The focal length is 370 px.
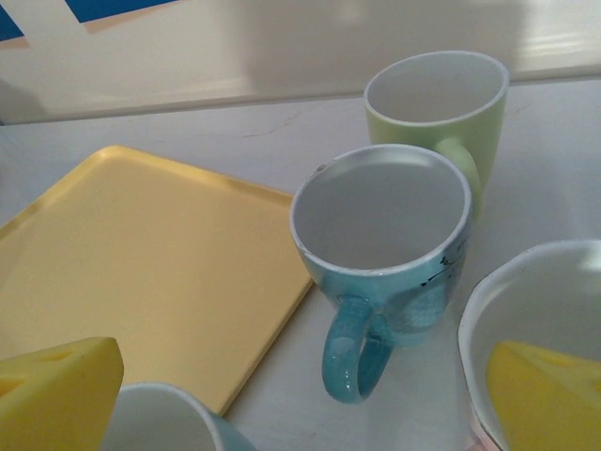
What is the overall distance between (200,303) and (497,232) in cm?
22.4

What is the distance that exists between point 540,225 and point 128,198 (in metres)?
0.392

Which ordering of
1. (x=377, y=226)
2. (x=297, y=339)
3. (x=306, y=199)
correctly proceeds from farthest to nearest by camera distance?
(x=297, y=339) > (x=377, y=226) > (x=306, y=199)

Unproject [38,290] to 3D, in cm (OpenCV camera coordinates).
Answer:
(-24.8, 6.2, 34.8)

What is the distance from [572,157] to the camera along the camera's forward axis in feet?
0.935

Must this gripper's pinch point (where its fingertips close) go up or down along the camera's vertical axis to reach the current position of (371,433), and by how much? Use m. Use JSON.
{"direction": "down", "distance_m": 0.078}

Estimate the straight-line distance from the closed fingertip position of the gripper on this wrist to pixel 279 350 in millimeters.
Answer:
157

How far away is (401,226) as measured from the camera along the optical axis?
0.720ft

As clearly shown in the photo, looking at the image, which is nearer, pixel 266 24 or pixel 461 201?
pixel 461 201

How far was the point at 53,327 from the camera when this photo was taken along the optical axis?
31.0 cm

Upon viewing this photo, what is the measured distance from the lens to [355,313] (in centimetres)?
15.2

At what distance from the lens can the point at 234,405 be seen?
0.226 meters

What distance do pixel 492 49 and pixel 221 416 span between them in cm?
42.2

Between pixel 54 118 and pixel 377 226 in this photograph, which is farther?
pixel 54 118

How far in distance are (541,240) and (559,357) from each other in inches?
7.73

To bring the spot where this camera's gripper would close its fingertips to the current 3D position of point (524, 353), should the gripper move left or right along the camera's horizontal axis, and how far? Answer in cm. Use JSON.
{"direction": "right", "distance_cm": 4.9}

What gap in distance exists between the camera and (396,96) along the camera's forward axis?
0.244 metres

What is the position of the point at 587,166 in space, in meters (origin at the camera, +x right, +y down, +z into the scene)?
(0.217, -0.044, 0.275)

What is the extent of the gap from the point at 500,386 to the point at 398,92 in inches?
7.94

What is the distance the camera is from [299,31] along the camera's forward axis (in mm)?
430

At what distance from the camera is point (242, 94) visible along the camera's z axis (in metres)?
0.523

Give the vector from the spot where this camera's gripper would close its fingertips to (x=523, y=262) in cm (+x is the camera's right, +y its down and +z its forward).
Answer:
(7.4, -2.1, 2.9)

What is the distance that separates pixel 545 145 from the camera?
30.1 cm

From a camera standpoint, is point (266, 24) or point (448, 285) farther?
point (266, 24)

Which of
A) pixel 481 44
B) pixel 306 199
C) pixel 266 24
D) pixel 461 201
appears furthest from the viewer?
pixel 266 24

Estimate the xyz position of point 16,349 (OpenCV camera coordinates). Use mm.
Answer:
(-236, 103, 305)

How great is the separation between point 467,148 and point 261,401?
19.0 centimetres
